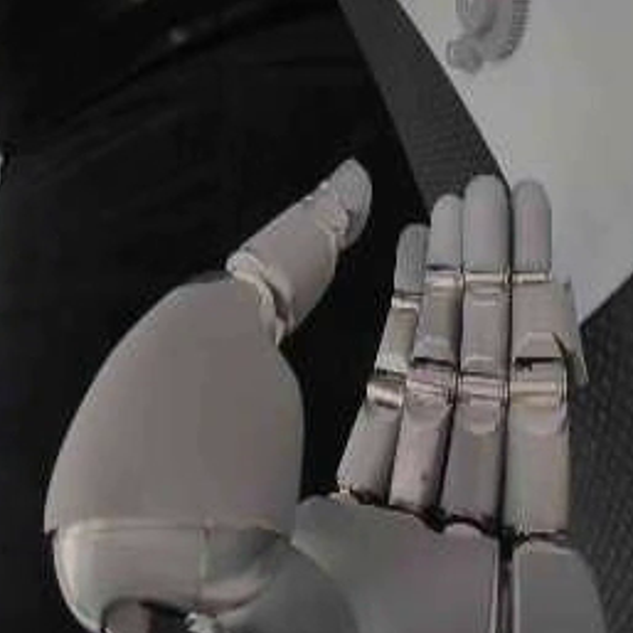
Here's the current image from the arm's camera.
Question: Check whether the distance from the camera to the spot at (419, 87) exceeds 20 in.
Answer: No

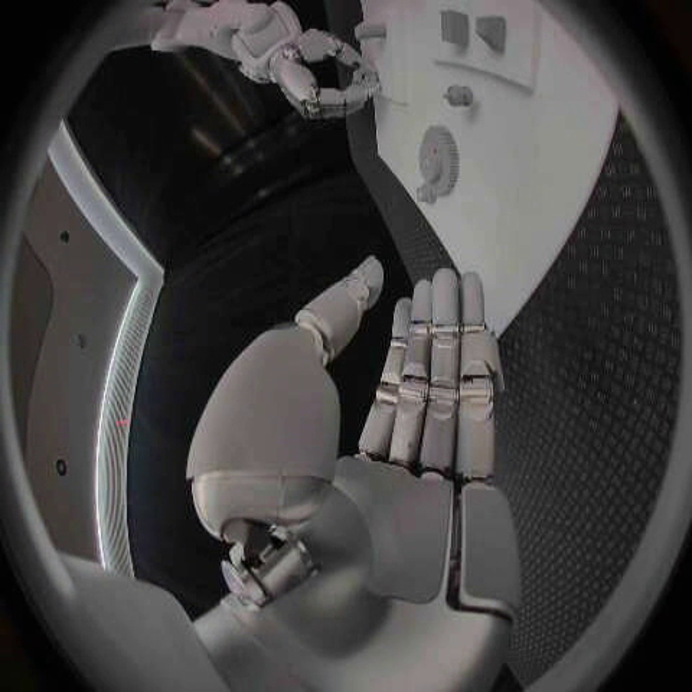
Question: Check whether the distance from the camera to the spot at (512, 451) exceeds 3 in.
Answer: Yes

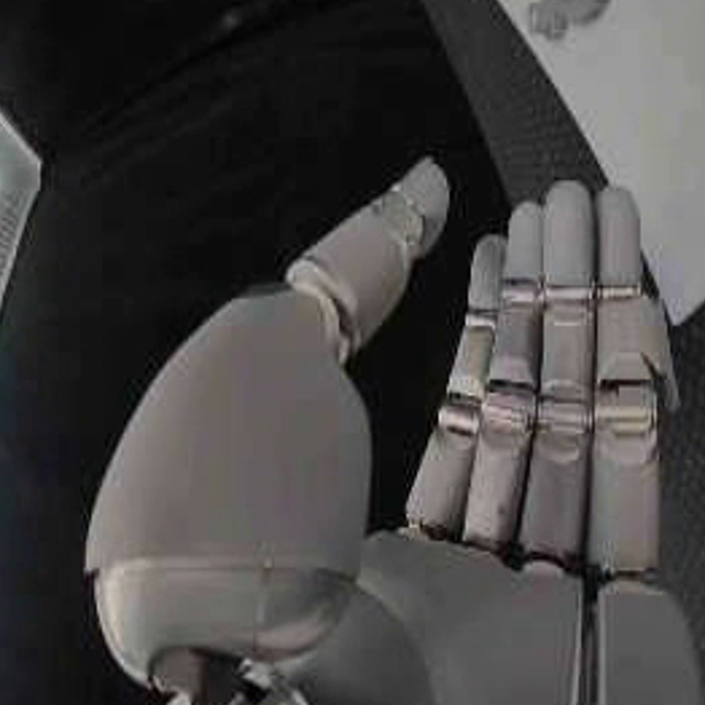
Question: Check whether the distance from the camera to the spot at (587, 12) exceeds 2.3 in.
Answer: Yes

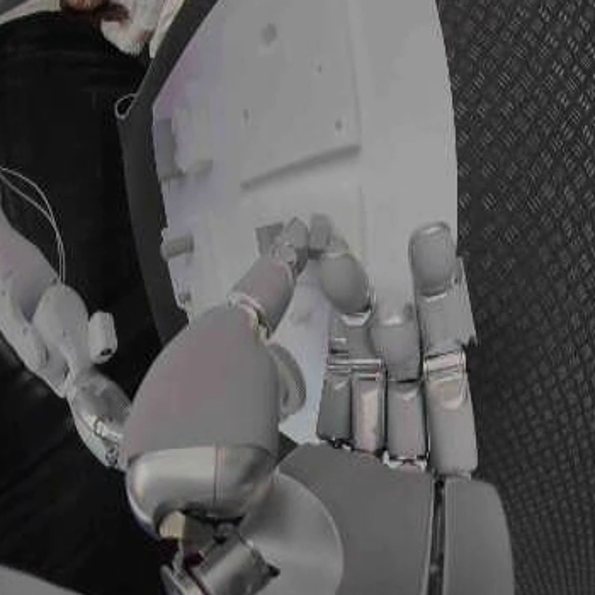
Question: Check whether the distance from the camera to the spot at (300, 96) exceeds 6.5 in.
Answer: No

